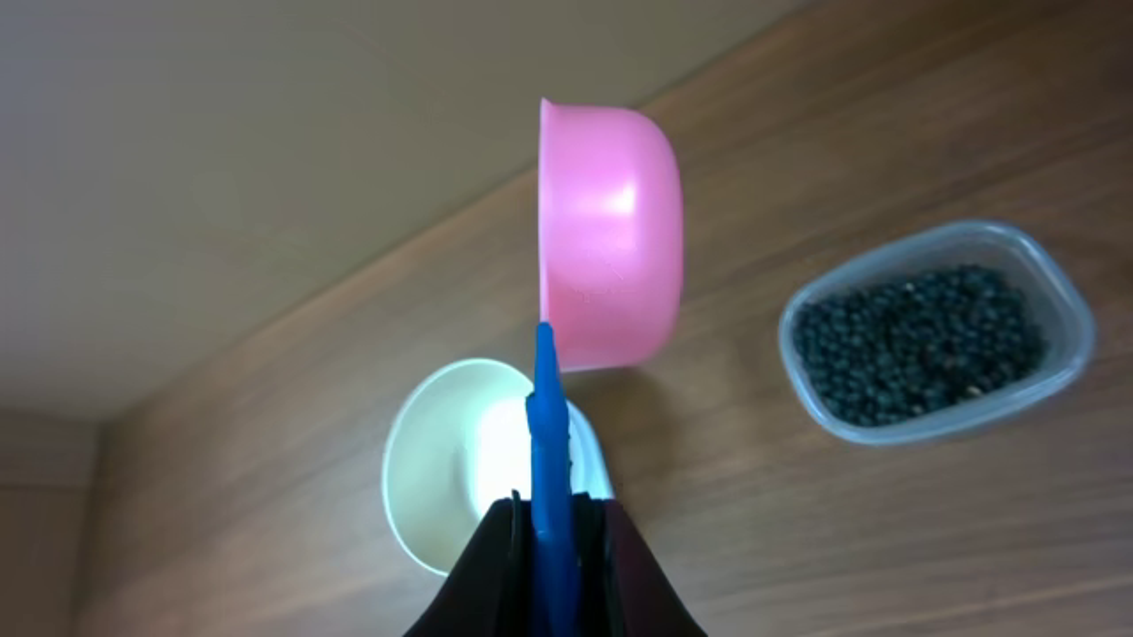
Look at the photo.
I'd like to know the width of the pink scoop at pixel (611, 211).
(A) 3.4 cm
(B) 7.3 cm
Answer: A
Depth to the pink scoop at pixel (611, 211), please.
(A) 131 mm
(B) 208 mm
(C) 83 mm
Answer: A
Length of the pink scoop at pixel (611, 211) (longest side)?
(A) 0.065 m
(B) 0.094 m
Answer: A
